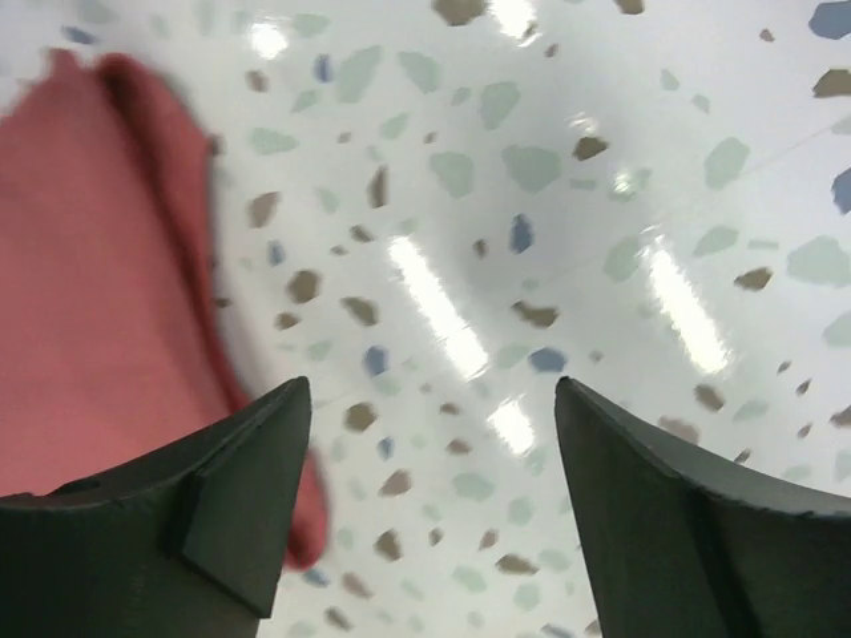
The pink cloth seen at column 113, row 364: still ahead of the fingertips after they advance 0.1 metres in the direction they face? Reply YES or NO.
NO
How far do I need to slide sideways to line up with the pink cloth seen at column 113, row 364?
0.160 metres left, approximately.
